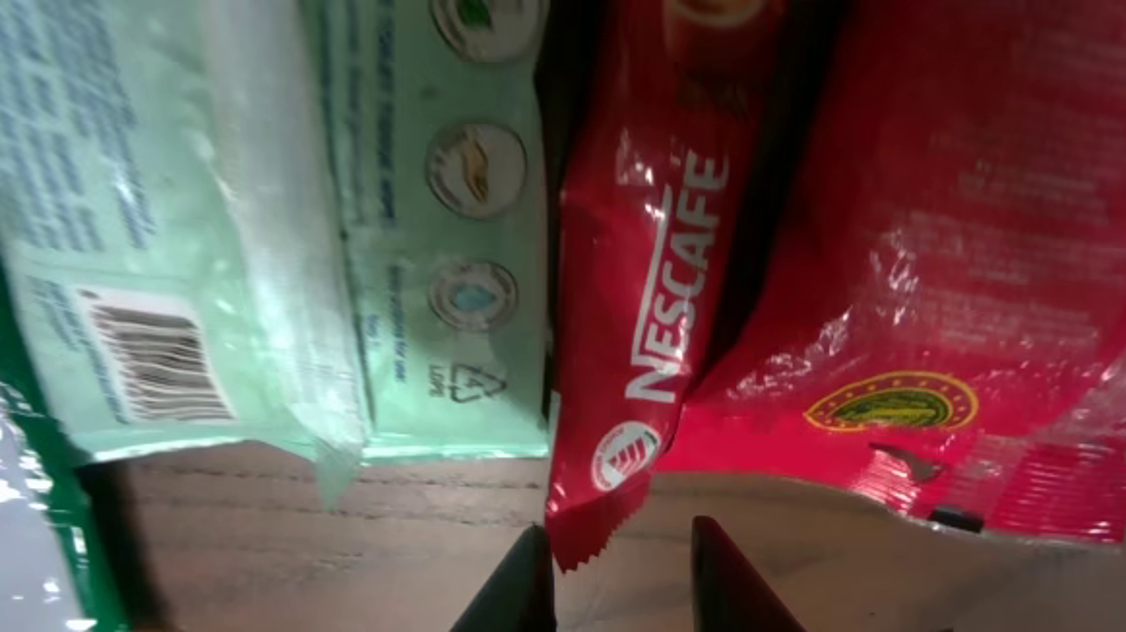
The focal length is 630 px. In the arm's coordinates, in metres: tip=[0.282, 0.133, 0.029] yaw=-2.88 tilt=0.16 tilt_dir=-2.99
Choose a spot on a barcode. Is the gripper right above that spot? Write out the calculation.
Barcode: at (154, 340)
Where the gripper would land: (588, 489)
Gap right in the image ≈ -0.063 m
Gap up in the image ≈ 0.035 m
Image right, in the arm's axes = (cos(yaw), sin(yaw)) = (cos(-2.88), sin(-2.88)) = (-0.966, -0.259)
Image up, in the arm's axes = (-sin(yaw), cos(yaw)) = (0.259, -0.966)
Move = gap right × image right + gap up × image up = -0.063 × (-0.966, -0.259) + 0.035 × (0.259, -0.966) = (0.070, -0.017) m
Target = tip + move = (0.282, 0.133) + (0.070, -0.017) = (0.352, 0.116) m
Distance to move = √(0.070² + (-0.017)²) = 0.072 m
Lined up (within 0.02 m)? 0.072 ≥ 0.02, so no
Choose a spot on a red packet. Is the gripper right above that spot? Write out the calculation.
Red packet: at (665, 138)
Where the gripper would land: (588, 489)
Gap right in the image ≈ 0.012 m
Gap up in the image ≈ 0.060 m
Image right, in the arm's axes = (cos(yaw), sin(yaw)) = (cos(-2.88), sin(-2.88)) = (-0.966, -0.259)
Image up, in the arm's axes = (-sin(yaw), cos(yaw)) = (0.259, -0.966)
Move = gap right × image right + gap up × image up = 0.012 × (-0.966, -0.259) + 0.060 × (0.259, -0.966) = (0.004, -0.061) m
Target = tip + move = (0.282, 0.133) + (0.004, -0.061) = (0.286, 0.072) m
Distance to move = √(0.004² + (-0.061)²) = 0.061 m
Lined up (within 0.02 m)? 0.061 ≥ 0.02, so no
